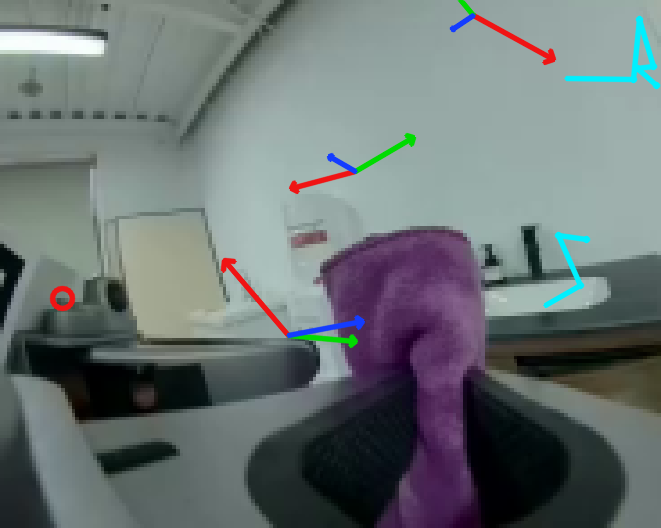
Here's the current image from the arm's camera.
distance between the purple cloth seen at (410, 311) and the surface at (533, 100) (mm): 1015
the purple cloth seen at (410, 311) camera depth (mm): 101
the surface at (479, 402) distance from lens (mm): 83
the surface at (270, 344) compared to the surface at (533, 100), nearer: surface at (270, 344)
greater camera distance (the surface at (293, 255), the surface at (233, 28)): surface at (233, 28)
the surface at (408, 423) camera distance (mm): 96
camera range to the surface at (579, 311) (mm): 421
